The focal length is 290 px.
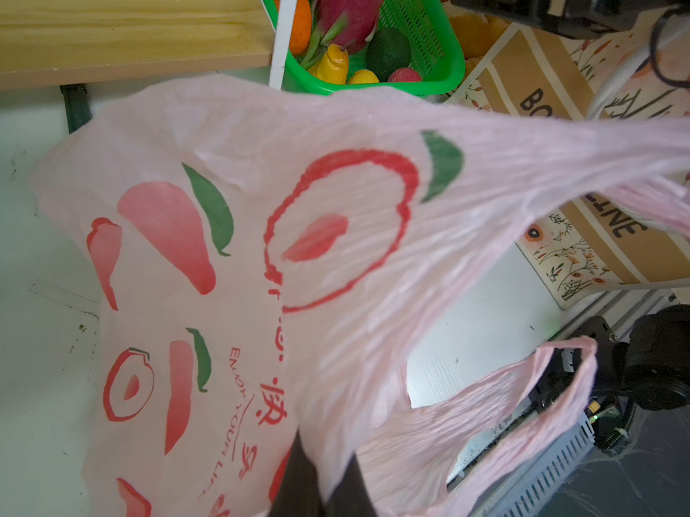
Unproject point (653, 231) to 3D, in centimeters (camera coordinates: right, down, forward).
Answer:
(35.5, -2.9, 36.1)

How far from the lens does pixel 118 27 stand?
185mm

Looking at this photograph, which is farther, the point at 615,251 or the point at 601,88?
the point at 615,251

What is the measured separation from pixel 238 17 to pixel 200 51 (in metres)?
0.05

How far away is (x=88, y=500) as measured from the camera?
0.750ft

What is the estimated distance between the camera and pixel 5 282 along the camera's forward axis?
248mm

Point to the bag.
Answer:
(224, 268)

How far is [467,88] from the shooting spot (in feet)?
1.46

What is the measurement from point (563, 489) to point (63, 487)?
0.54 meters

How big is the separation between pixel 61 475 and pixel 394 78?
0.56 metres

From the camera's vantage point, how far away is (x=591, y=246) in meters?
0.42

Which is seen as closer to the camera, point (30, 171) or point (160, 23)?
point (160, 23)

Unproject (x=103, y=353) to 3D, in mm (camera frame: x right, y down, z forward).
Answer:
(-225, 82, 253)

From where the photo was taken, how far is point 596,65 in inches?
12.69

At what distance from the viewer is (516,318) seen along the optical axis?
44.0cm

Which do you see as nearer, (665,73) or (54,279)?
(54,279)

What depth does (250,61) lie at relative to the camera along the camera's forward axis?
0.716 ft

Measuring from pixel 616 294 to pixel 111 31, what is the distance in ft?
2.38
